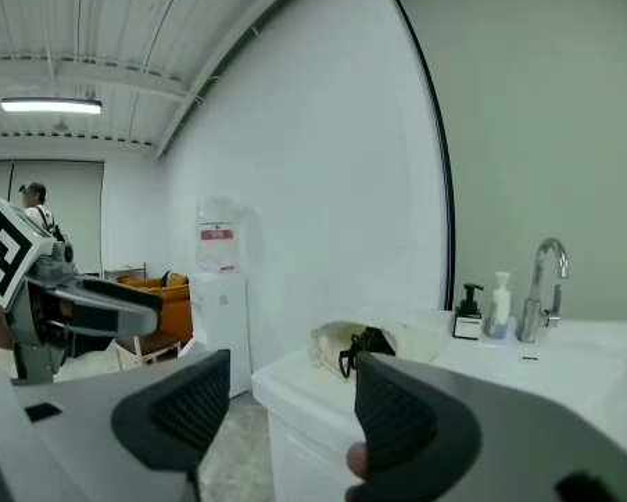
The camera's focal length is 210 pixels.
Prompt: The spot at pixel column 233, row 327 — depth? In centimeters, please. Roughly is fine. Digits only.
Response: 124

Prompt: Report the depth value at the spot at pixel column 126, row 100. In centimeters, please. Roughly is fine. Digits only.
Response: 173

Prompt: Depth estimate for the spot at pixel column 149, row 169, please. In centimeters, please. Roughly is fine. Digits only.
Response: 304

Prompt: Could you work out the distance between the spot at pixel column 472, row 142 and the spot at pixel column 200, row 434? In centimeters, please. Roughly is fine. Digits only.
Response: 96

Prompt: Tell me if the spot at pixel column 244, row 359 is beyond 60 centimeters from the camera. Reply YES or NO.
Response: YES

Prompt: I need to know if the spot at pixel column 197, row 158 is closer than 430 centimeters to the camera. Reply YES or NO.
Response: YES

